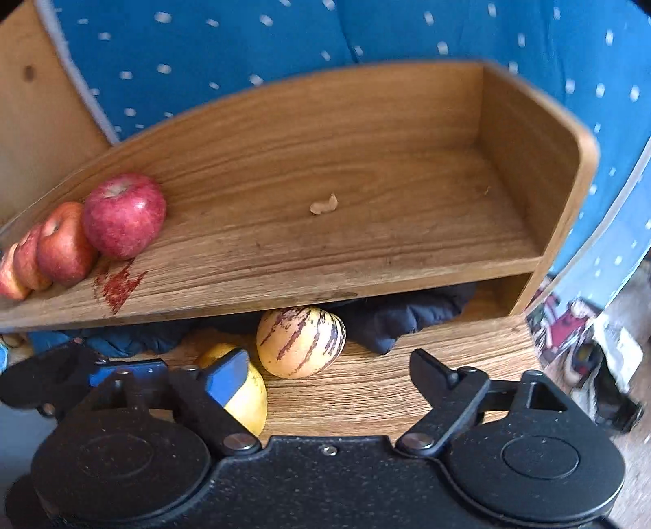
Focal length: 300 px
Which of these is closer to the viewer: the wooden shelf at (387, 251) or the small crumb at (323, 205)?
wooden shelf
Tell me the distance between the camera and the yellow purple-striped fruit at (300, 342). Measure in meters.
0.160
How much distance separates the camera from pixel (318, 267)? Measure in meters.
0.157
